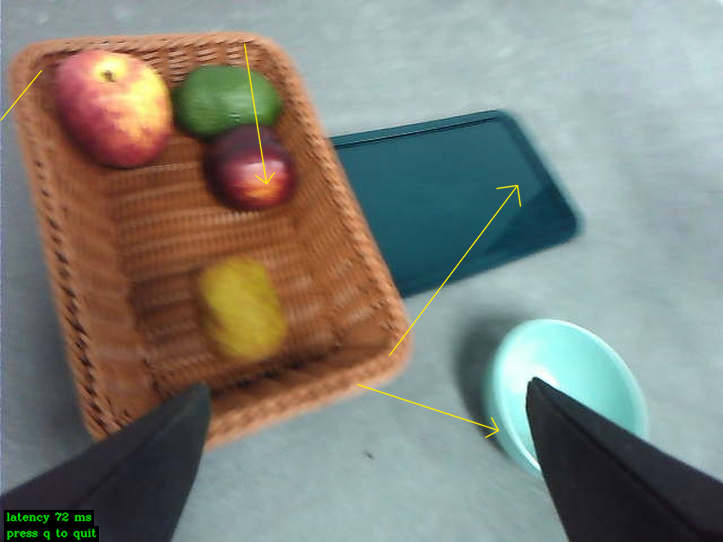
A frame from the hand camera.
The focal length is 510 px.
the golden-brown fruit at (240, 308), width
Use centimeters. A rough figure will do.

5 cm

